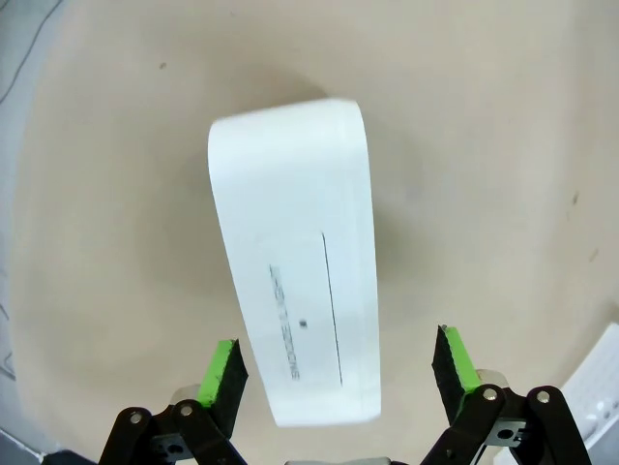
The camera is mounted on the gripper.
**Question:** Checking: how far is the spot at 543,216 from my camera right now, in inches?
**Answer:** The depth is 7.4 inches.

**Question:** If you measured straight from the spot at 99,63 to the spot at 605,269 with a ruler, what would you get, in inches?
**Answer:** 14.6 inches

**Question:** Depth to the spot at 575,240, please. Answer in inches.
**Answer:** Its depth is about 7.7 inches.

